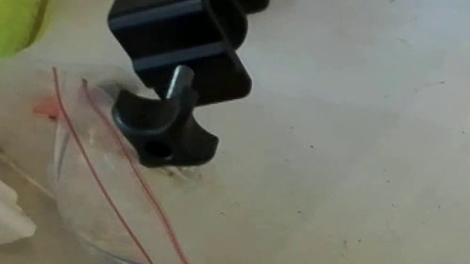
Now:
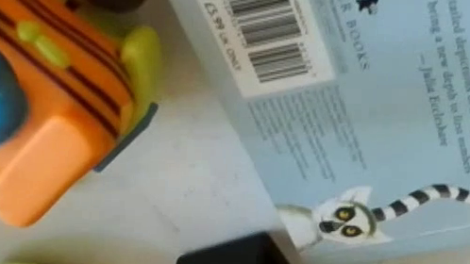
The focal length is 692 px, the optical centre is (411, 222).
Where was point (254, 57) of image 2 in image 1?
out of view
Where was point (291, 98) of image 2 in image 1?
out of view
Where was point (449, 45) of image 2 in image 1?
out of view
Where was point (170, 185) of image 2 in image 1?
out of view
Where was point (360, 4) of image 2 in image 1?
out of view
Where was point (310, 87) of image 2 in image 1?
out of view
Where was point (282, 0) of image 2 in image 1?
out of view
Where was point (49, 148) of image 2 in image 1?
out of view
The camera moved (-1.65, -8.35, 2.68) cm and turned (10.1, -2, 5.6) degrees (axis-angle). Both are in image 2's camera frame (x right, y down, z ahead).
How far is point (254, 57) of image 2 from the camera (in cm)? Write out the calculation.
Same point in image 1: out of view, so can't triangulate
Depth by eye ≈ 26.3 cm
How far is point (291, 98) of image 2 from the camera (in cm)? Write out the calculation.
Same point in image 1: out of view, so can't triangulate
Depth by eye ≈ 27.7 cm
